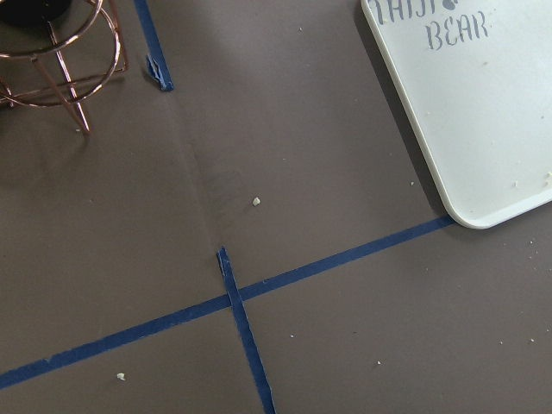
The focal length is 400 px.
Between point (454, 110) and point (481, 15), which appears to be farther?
point (481, 15)

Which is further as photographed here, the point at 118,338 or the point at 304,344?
the point at 304,344

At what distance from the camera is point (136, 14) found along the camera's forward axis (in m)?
0.337

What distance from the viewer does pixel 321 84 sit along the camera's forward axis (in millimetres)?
367

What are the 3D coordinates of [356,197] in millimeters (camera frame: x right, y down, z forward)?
(71, -11, 355)

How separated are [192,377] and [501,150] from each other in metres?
0.356

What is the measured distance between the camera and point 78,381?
0.912 feet

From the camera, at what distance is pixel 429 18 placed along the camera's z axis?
1.346ft

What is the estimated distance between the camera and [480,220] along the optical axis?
375 millimetres

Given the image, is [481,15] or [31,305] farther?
[481,15]

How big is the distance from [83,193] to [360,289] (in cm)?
23.4

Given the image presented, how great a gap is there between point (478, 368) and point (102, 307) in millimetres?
318

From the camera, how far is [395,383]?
0.332 meters

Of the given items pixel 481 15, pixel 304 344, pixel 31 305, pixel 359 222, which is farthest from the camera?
pixel 481 15

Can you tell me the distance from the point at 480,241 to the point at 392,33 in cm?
21.9

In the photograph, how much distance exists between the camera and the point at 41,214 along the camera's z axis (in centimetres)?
29.2

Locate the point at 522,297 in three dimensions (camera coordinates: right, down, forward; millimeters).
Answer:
(232, 83, 377)

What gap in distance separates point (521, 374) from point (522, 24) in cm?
36.6

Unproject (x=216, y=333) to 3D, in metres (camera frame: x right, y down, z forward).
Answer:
(-0.046, 0.094, 0.305)

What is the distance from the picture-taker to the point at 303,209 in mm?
341

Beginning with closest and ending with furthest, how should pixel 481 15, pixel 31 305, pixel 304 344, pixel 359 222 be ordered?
pixel 31 305 → pixel 304 344 → pixel 359 222 → pixel 481 15

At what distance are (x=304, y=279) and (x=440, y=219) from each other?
0.471 feet

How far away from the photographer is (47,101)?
0.307m
